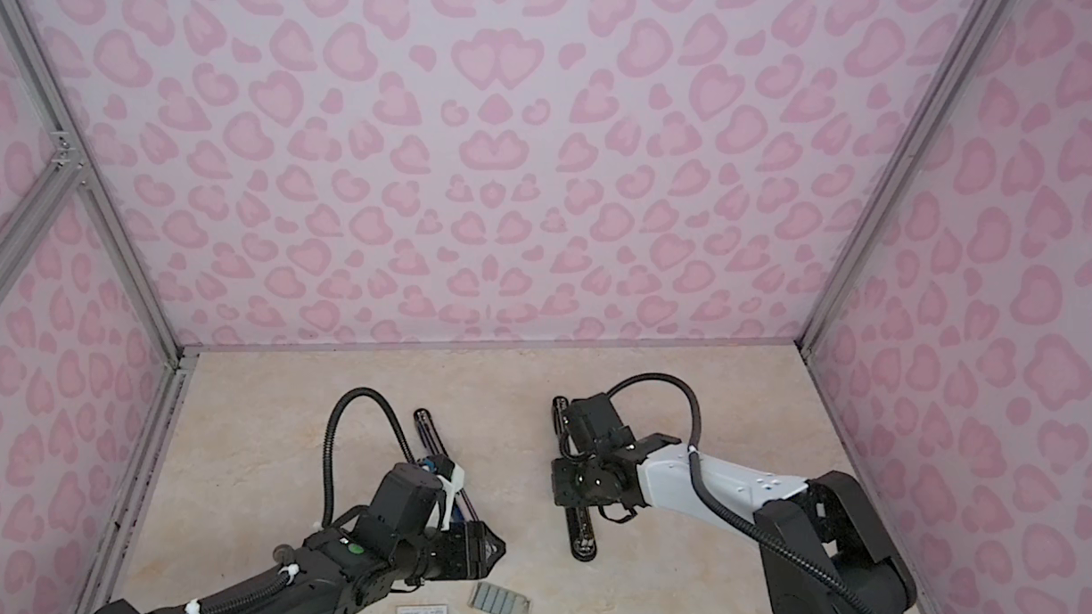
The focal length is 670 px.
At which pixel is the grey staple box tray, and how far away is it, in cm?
(500, 601), 91.8 cm
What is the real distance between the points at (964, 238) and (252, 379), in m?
1.104
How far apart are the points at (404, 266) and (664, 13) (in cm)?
52.3
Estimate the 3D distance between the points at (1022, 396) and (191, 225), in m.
1.177
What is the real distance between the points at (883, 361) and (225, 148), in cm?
107.6
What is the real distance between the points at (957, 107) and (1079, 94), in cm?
16.7
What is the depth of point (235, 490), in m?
1.037
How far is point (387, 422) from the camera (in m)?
0.782
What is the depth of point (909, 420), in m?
1.023
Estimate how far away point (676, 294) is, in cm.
118.9
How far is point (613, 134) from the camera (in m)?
0.966
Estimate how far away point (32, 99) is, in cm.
86.5
